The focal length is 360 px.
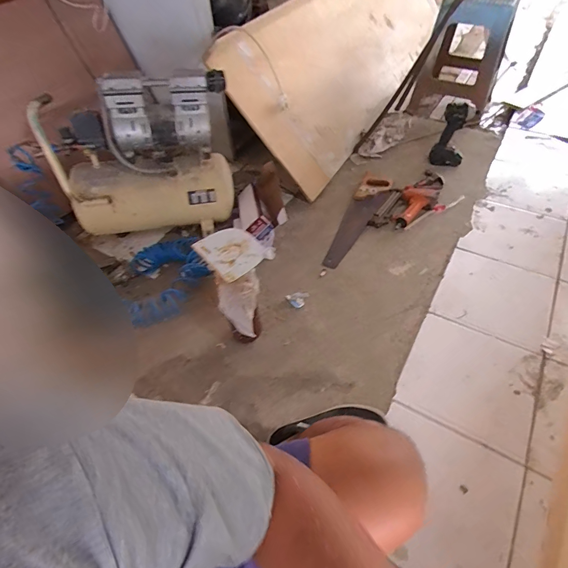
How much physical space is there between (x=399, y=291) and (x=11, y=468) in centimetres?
106.1

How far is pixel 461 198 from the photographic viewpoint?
1.345 m

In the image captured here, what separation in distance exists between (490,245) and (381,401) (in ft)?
2.261

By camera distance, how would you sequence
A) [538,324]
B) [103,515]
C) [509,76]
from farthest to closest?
1. [509,76]
2. [538,324]
3. [103,515]

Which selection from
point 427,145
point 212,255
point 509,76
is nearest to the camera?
point 212,255

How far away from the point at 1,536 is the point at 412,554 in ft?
2.504

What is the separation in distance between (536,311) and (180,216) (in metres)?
1.142

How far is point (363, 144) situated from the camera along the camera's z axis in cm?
157.4

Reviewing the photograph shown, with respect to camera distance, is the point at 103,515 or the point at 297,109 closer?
the point at 103,515

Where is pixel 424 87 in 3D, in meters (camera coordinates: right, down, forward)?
(0.704, -0.985, 1.791)

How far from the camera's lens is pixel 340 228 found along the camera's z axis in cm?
127.3

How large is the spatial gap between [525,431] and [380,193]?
2.934ft

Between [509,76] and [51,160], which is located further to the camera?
[509,76]

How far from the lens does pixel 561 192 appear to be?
135.6 cm

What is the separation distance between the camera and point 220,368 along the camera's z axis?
96.3 cm

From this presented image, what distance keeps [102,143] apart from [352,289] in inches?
36.93

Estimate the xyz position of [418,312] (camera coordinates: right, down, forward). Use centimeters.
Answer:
(38.9, 8.3, 103.5)

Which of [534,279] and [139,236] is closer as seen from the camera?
[534,279]

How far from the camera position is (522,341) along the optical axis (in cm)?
95.5

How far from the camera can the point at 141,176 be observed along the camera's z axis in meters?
1.149

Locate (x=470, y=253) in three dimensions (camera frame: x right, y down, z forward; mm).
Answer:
(614, -101, 1175)

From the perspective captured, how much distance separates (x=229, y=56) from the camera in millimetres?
1214

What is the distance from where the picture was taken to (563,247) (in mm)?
1158
